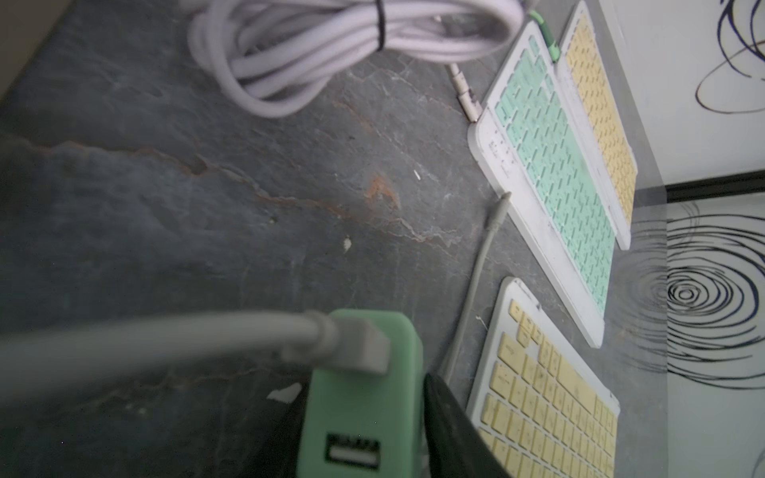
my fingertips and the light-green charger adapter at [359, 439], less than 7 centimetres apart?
yes
